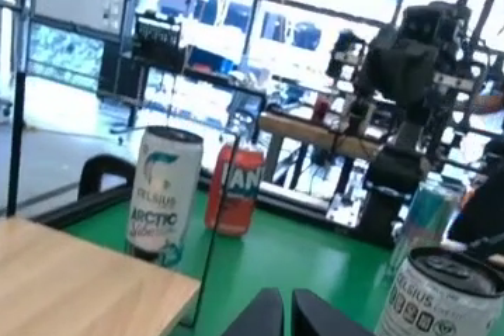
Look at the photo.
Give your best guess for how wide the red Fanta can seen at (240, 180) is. 6.3 cm.
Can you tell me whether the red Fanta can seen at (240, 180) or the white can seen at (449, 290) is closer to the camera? The white can.
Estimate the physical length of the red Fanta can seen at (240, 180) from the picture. 13.4 cm.
